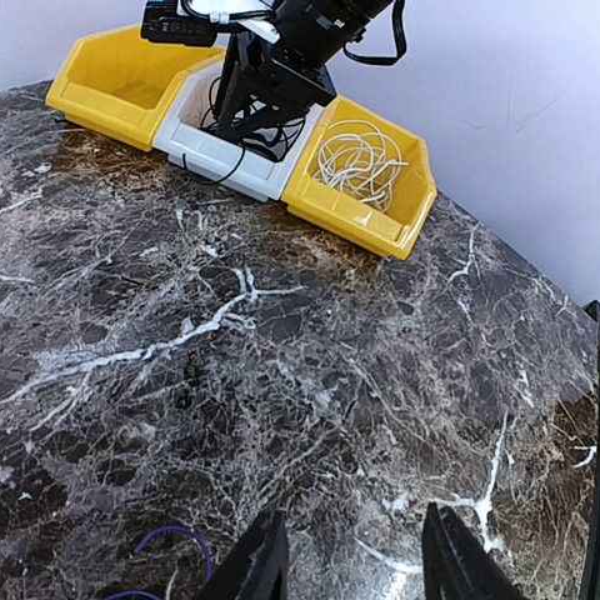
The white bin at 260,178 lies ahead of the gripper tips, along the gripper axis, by 11 inches.
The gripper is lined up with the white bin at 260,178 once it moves 3 inches to the left and 2 inches up.
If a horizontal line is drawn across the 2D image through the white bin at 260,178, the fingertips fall below it.
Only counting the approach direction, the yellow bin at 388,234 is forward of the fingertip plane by 12 inches.
